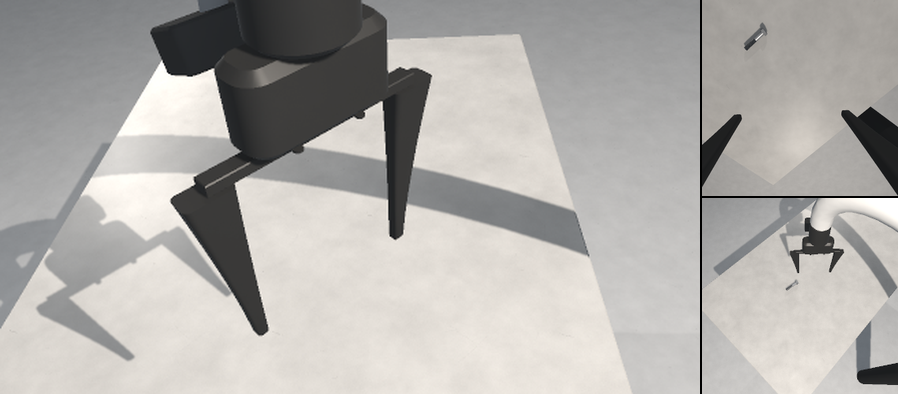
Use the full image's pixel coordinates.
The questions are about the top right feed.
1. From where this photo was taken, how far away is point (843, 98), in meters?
0.383 meters
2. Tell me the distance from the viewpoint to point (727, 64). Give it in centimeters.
32.7 centimeters
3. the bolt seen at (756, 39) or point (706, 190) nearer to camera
the bolt seen at (756, 39)
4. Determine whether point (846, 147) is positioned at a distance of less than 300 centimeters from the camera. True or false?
true
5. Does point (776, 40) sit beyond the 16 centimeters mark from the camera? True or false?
true
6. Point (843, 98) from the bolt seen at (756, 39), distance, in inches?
10.4 inches
